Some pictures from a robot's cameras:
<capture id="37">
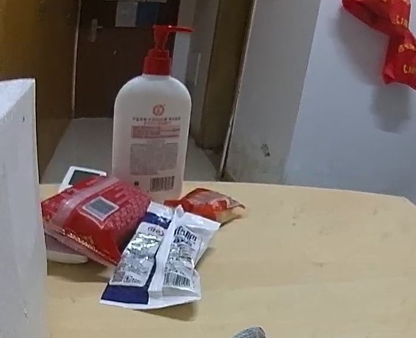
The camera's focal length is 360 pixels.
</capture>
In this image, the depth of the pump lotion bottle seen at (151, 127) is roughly 36.6 centimeters.
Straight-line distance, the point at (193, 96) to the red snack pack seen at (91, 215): 332.8 centimeters.
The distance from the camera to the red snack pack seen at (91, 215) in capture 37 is 27.3 centimeters.
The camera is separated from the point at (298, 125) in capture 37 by 160.9 centimeters.
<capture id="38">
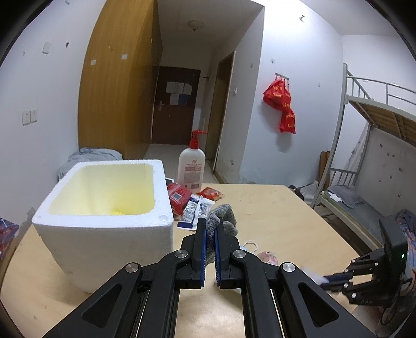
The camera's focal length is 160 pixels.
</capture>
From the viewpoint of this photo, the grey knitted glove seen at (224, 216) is 12.7 centimeters away.
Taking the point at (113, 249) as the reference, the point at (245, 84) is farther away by 148.3 centimeters.
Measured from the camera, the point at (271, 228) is 40.1 centimeters away.
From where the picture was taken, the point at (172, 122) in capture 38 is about 380.6 centimeters away.
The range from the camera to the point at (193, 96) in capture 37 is 351.6 centimeters.
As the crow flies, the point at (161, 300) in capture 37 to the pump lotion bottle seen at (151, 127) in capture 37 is 18.2 centimeters.
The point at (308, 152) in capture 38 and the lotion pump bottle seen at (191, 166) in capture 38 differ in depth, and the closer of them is the lotion pump bottle seen at (191, 166) in capture 38.
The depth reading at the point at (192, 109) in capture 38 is 377.6 centimeters.
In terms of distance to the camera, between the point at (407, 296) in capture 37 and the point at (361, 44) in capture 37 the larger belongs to the point at (361, 44) in capture 37.
